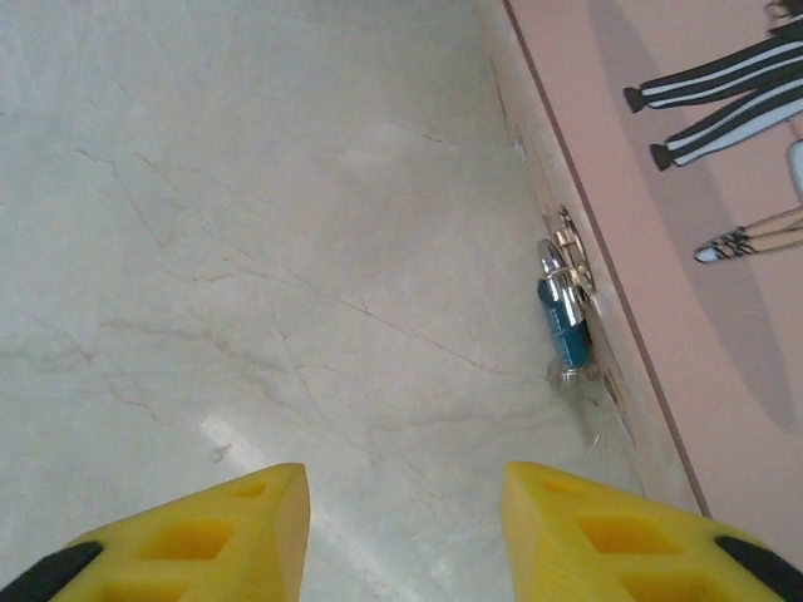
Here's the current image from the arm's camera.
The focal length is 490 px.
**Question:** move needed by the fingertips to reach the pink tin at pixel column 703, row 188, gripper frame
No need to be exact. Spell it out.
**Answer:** sixty-three millimetres to the right, forty-nine millimetres up, thirty-five millimetres forward

